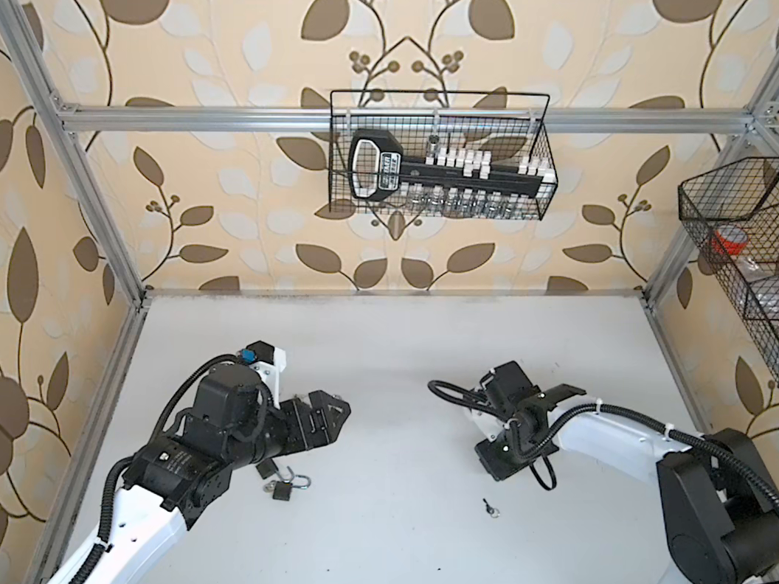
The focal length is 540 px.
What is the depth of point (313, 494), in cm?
93.6
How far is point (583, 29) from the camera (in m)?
0.84
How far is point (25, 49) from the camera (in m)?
0.84
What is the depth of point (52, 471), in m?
0.97
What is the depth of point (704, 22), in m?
0.84
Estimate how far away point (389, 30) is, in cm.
84.4
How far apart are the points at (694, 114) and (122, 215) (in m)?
1.08
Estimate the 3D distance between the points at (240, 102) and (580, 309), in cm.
83.0
